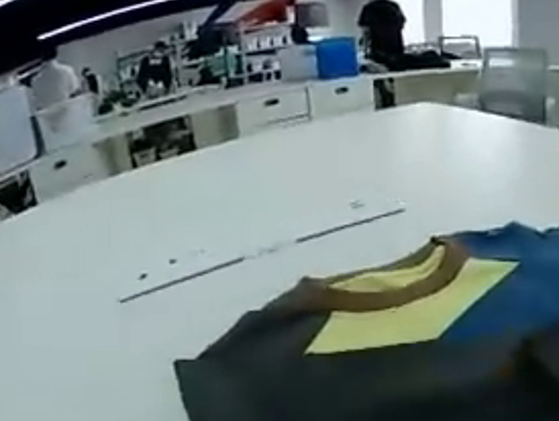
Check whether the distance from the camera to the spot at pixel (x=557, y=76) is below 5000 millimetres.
Yes.

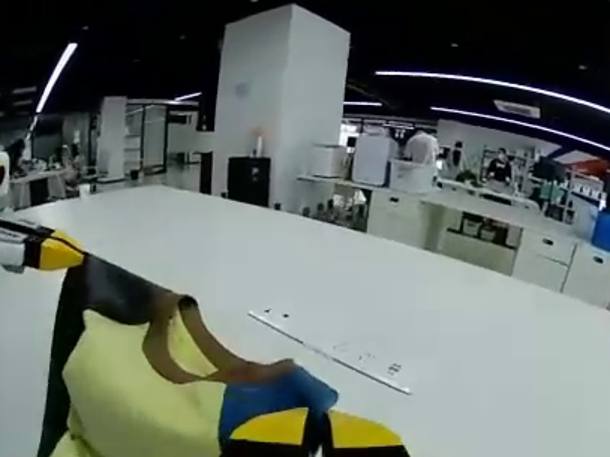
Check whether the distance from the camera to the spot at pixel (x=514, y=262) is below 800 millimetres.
No.

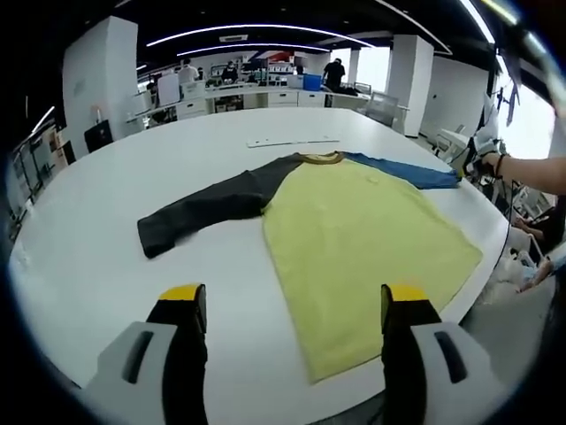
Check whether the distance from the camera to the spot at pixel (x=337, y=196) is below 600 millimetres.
Yes.

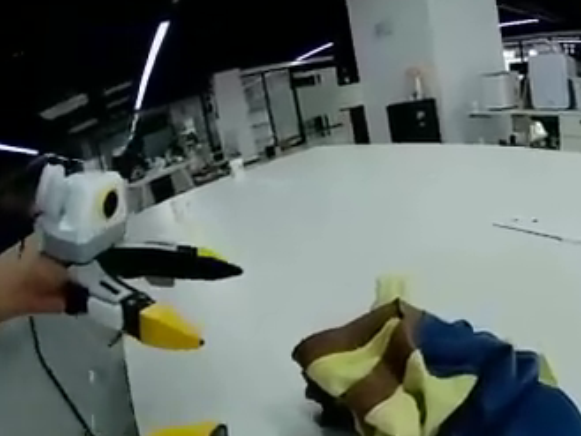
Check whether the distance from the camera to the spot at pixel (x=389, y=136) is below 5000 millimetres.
Yes.

